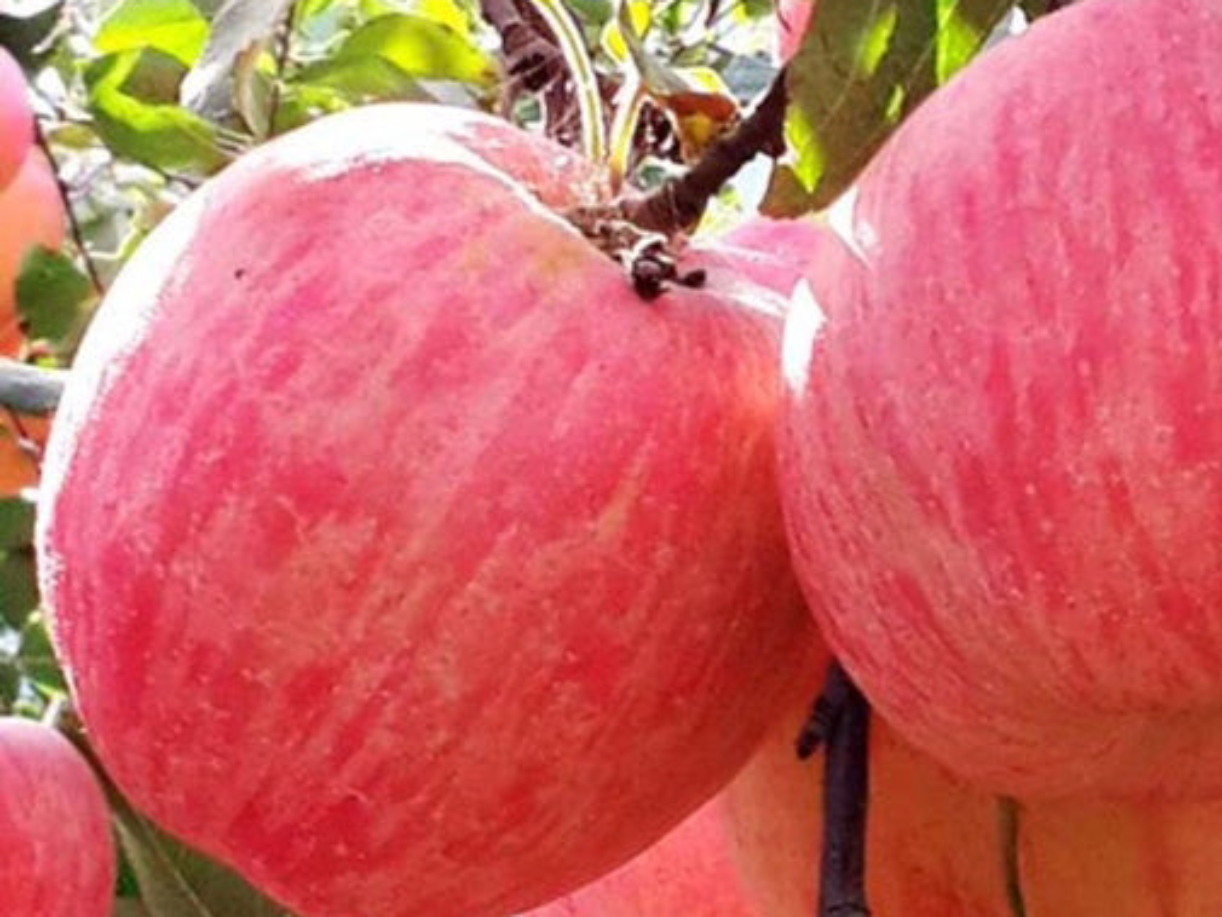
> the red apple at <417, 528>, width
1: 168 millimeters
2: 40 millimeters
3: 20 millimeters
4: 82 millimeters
4: 82 millimeters
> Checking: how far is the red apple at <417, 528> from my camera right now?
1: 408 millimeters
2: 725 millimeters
1: 408 millimeters
